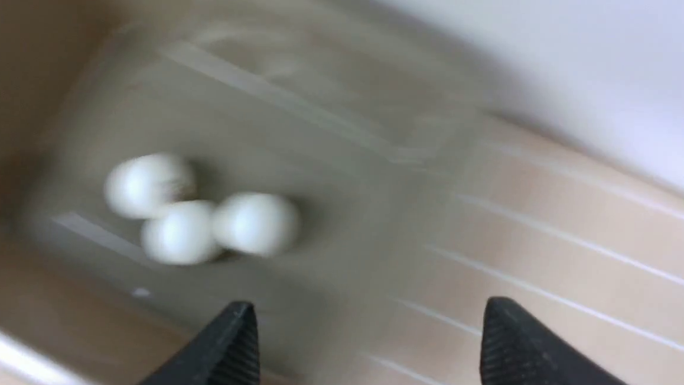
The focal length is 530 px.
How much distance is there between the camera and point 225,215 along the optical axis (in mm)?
331

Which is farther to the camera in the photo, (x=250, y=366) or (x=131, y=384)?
(x=131, y=384)

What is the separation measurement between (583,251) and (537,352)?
0.285 metres

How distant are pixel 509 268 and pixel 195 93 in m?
0.242

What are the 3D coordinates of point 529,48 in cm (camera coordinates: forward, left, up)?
(28.8, -10.1, 7.7)

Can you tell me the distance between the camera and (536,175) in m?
0.354

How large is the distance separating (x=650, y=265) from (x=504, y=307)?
28.9 centimetres

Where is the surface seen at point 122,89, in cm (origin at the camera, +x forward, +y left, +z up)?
(37.8, 15.2, 7.1)

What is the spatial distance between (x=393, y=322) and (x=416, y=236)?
57 mm

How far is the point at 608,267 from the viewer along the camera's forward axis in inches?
13.46

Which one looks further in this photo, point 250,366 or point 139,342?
point 139,342

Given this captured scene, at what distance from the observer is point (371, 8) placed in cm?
29.1

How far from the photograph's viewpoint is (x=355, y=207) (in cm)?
35.5

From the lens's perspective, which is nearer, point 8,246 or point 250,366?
point 250,366

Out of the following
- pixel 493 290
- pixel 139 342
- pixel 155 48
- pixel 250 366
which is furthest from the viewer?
pixel 155 48

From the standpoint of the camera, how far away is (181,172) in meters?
0.348

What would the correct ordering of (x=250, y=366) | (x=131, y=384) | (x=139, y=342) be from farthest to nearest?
(x=139, y=342) → (x=131, y=384) → (x=250, y=366)

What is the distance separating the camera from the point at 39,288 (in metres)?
0.329

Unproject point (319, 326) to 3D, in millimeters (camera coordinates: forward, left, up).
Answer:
(344, 15, -86)

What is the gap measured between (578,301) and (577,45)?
16.4 centimetres

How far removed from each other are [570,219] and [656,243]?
5.5cm

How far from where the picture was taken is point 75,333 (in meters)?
0.296

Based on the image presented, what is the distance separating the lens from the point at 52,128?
0.375 m
